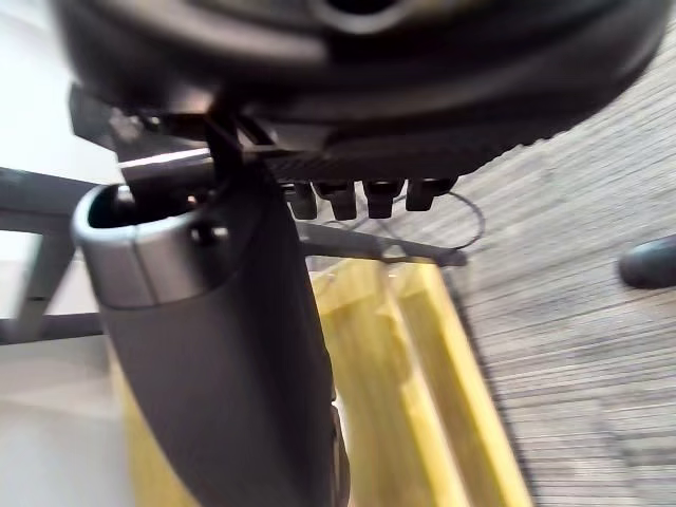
Give me the depth of the spot at pixel (613, 185).
About 47.7 centimeters
Give me the depth of the spot at pixel (358, 356).
About 39.2 centimeters
Give me the depth of the spot at pixel (586, 164).
About 49.8 centimeters
Give me the depth of the spot at pixel (574, 294).
About 49.9 centimeters
